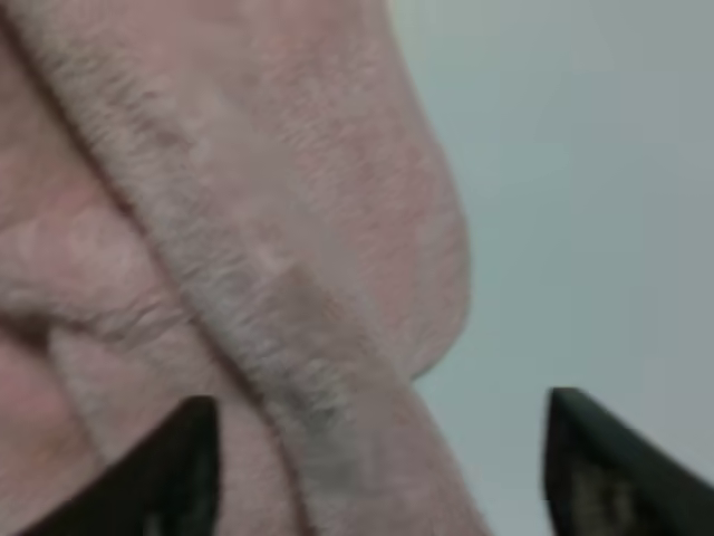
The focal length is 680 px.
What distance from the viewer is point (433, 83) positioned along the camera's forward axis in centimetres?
22.2

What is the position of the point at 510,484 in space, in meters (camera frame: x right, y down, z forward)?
(0.056, 0.078, 0.251)

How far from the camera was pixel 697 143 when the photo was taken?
25.6 centimetres

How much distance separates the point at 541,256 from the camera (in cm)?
24.5

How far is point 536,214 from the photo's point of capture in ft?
0.796

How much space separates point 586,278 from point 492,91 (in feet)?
0.251

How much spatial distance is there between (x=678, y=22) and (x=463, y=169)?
0.317 feet

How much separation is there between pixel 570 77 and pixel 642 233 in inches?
2.53

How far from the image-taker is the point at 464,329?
236mm

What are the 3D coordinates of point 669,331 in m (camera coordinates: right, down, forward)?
(0.118, 0.022, 0.261)

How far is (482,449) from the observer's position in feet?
0.807

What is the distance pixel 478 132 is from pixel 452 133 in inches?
0.42

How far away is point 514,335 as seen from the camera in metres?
0.243

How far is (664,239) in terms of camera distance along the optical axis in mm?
257

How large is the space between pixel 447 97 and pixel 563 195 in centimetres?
5.8

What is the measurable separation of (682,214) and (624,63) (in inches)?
2.41

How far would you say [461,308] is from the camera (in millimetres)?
231

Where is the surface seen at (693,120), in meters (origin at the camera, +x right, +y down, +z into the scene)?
(0.124, -0.056, 0.254)
